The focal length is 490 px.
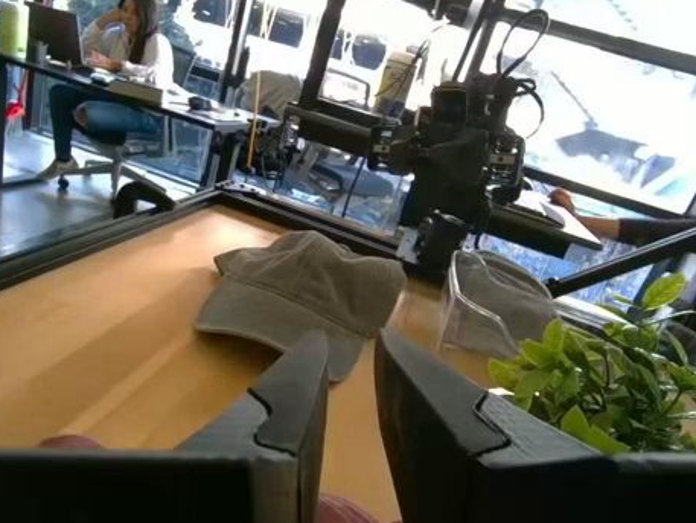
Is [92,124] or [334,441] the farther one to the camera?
[92,124]

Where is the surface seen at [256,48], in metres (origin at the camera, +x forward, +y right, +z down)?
(3.197, -0.606, -1.406)

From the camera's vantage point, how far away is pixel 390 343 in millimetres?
93

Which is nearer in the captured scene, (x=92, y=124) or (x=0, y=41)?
(x=0, y=41)

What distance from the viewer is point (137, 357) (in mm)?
374

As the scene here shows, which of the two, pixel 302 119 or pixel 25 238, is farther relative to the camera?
pixel 25 238

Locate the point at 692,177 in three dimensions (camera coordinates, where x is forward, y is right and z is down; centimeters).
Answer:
(328.8, 214.6, -52.6)

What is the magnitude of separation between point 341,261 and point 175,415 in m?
0.21

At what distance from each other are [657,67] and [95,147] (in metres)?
3.48

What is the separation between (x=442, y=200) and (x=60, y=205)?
8.536 feet

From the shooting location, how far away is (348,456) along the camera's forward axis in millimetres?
353

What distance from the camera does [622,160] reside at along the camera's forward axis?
129.61 inches

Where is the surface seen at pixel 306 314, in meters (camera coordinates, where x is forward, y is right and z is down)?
(0.471, -0.040, 0.051)

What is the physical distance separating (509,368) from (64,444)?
9.92 inches

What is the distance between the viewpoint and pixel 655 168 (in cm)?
328.6

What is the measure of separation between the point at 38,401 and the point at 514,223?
1086 millimetres

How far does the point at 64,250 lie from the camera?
469mm

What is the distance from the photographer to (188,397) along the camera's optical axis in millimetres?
353

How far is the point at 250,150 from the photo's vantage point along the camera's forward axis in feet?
8.64

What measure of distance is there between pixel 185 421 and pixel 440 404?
0.30 m

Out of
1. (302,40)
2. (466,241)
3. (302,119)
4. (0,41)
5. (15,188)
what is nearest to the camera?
(466,241)

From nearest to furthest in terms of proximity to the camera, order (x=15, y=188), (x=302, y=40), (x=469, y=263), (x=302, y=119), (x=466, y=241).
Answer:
(x=469, y=263) < (x=466, y=241) < (x=302, y=119) < (x=15, y=188) < (x=302, y=40)

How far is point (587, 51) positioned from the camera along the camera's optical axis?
10.215ft
